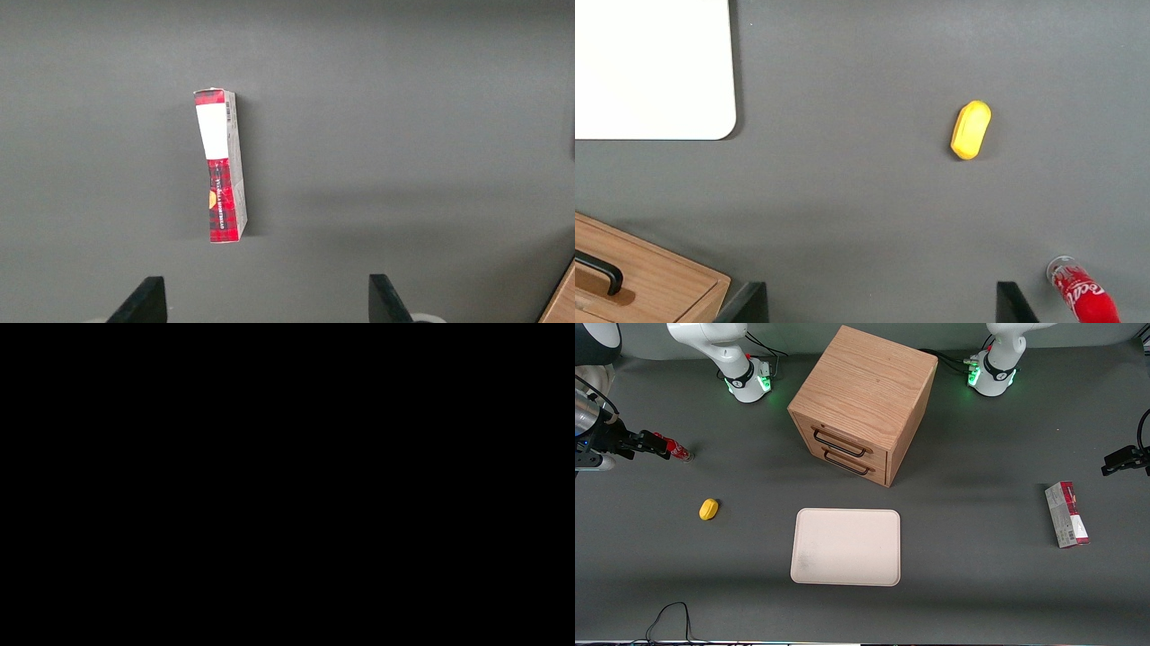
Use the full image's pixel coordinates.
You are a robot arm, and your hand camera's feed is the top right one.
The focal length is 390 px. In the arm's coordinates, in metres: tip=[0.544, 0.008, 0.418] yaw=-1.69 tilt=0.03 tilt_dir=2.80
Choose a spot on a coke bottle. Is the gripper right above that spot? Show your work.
Coke bottle: pixel (1089, 301)
Spot straight below the gripper: (898, 148)
Gap right in the picture ≈ 0.238 m
Gap up in the picture ≈ -0.182 m
Picture right, in the arm's axes = (cos(yaw), sin(yaw)) = (cos(-1.69), sin(-1.69)) = (-0.119, -0.993)
Picture up, in the arm's axes = (-sin(yaw), cos(yaw)) = (0.993, -0.119)
Move = gap right × picture right + gap up × picture up = 0.238 × (-0.119, -0.993) + (-0.182) × (0.993, -0.119) = (-0.209, -0.215) m
Goal = tip + move = (0.544, 0.008) + (-0.209, -0.215) = (0.335, -0.207) m
Length of the move = √((-0.209)² + (-0.215)²) = 0.300 m
Lined up (within 0.02 m)? 0.300 ≥ 0.02, so no
